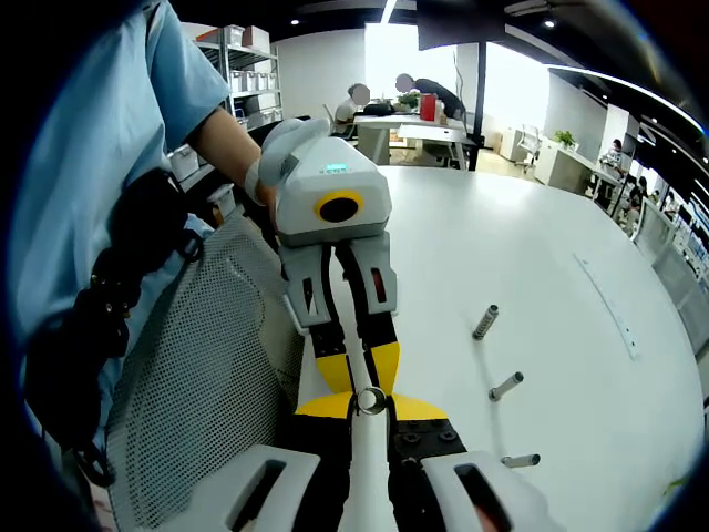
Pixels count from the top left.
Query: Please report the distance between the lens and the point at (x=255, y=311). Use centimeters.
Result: 26.4 centimeters
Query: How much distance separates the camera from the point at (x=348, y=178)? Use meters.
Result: 0.115 meters
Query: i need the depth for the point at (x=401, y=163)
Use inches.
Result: 114.8 inches
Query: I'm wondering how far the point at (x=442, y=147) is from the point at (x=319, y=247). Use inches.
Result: 114.7 inches
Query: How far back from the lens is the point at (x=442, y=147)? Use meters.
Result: 2.401 meters
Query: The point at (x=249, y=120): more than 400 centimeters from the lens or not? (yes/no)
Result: no
